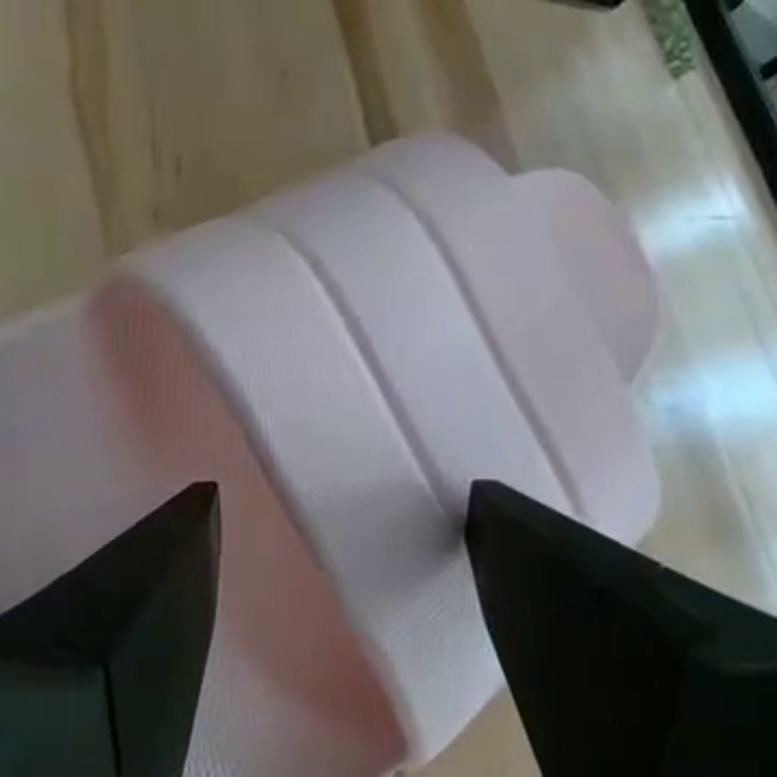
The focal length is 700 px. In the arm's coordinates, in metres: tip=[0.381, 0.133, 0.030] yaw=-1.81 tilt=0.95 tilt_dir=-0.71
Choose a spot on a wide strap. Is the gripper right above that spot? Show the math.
Wide strap: pixel (383, 346)
Where the gripper would land: (356, 508)
Gap right in the picture: about -0.005 m (as if seen from straight overhead; perspective puts the point's pixel right of the landing spot)
Gap up in the picture: about 0.020 m
Picture right, in the arm's axes = (cos(yaw), sin(yaw)) = (cos(-1.81), sin(-1.81)) = (-0.237, -0.972)
Picture up, in the arm's axes = (-sin(yaw), cos(yaw)) = (0.972, -0.237)
Move = gap right * picture right + gap up * picture up = -0.005 * (-0.237, -0.972) + 0.020 * (0.972, -0.237) = (0.021, 0.000) m
Target = tip + move = (0.381, 0.133) + (0.021, 0.000) = (0.402, 0.133) m
Length of the move = sqrt(0.021^2 + 0.000^2) = 0.021 m
Lined up (within 0.02 m)? 0.021 >= 0.02, so no
